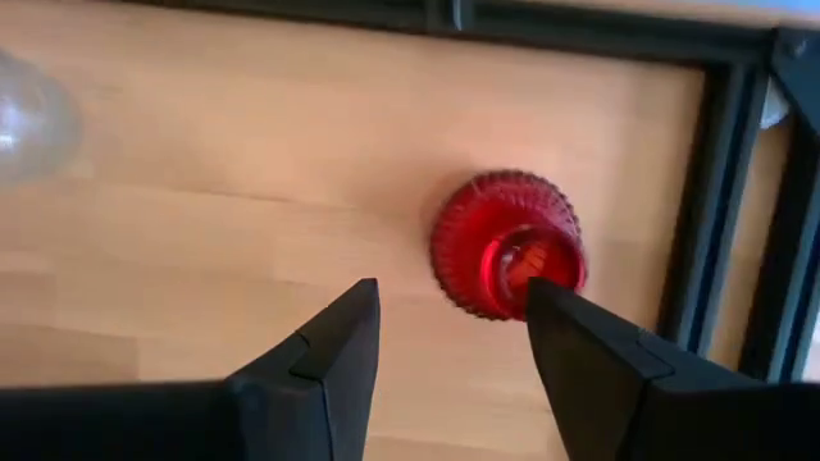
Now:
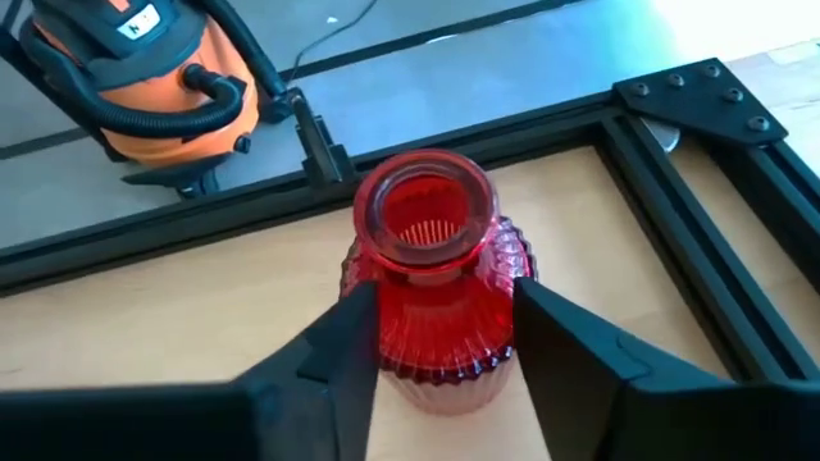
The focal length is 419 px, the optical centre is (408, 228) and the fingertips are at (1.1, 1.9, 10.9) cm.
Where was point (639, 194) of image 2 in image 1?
[708, 146]
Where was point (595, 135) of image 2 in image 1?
[716, 68]
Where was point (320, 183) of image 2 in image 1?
[438, 16]
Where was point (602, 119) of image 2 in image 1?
[737, 61]
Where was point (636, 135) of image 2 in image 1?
[750, 95]
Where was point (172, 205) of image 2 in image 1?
out of view
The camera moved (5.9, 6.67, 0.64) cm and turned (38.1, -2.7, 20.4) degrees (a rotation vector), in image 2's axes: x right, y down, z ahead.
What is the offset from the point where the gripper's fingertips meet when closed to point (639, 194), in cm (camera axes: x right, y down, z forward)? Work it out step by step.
Match in image 1: (708, 146)
Lens distortion: small
Without the rotation = (708, 146) rotated by (-38.1, 2.7, -20.4) degrees = (744, 320)
Parallax in y = 320 - 194 = 126 px
Pixels from centre = 320 - 228 = 92 px
Depth = (focal length * move down - pixels from centre * move ahead) / parallax = (419 * 6.67 - 92 * 0.64) / 126 = (2794.73 - 58.88) / 126 = 2735.85 / 126 = 21.7 cm
Right of the camera = (x - centre x) * depth / focal length = (639 - 408) * 21.7 / 419 = 12.0 cm
Down from the camera = (y - centre y) * depth / focal length = (194 - 228) * 21.7 / 419 = -1.8 cm
From the fingertips = (right, down, depth) - fingertips = (12.0, -1.8, 21.7) - (1.1, 1.9, 10.9) = (10.9, -3.7, 10.8) cm
If I closed now, would that point be between the fingertips? no
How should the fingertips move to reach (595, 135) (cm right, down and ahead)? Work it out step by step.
Match in image 1: (716, 68)
Lens distortion: small
Without the rotation = (716, 68) rotated by (-38.1, 2.7, -20.4) degrees = (692, 255)
Parallax in y = 255 - 135 = 120 px
Pixels from centre = 255 - 228 = 27 px
Depth = (focal length * move down - pixels from centre * move ahead) / parallax = (419 * 6.67 - 27 * 0.64) / 120 = (2794.73 - 17.28) / 120 = 2777.45 / 120 = 23.1 cm
Right of the camera = (x - centre x) * depth / focal length = (595 - 408) * 23.1 / 419 = 10.3 cm
Down from the camera = (y - centre y) * depth / focal length = (135 - 228) * 23.1 / 419 = -5.1 cm
From the fingertips = (right, down, depth) - fingertips = (10.3, -5.1, 23.1) - (1.1, 1.9, 10.9) = (9.2, -7.0, 12.2) cm
If I closed now, would that point be between the fingertips? no
